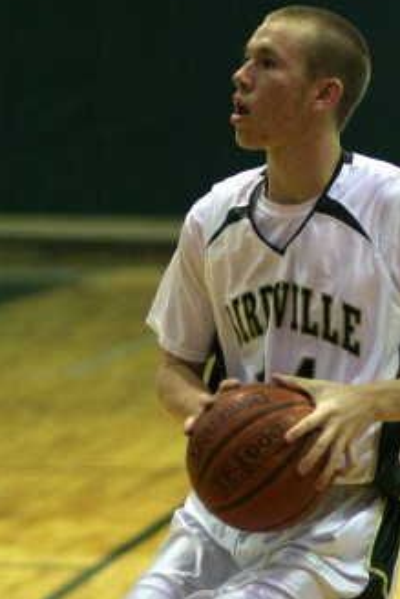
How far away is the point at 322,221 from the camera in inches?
274

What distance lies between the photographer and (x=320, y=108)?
22.5 feet

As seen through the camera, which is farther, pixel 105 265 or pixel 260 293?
pixel 105 265

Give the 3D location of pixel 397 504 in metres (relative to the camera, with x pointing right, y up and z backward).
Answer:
(0.36, -0.37, -7.07)

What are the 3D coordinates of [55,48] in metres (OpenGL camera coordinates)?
(-1.08, 1.87, -29.07)

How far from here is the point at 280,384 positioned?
665cm

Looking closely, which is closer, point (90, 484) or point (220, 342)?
point (220, 342)

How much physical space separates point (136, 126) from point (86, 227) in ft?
2.80

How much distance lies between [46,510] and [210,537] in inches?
300

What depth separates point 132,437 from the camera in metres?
17.5

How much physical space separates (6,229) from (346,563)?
22.4 metres

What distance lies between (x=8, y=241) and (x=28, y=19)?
168 centimetres

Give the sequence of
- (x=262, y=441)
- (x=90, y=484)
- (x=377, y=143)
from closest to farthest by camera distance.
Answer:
(x=262, y=441) → (x=90, y=484) → (x=377, y=143)

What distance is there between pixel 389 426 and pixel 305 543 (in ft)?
0.90

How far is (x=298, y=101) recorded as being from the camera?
683 cm

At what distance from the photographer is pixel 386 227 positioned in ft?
22.7

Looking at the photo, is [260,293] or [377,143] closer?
[260,293]

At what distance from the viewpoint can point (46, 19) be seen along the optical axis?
29069 millimetres

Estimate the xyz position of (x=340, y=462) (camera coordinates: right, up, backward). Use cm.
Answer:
(23, -27, -650)

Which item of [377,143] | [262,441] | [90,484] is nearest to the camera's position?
[262,441]

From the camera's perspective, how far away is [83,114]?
95.0ft

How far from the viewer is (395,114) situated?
27571 mm

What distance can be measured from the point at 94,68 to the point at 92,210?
1061 millimetres
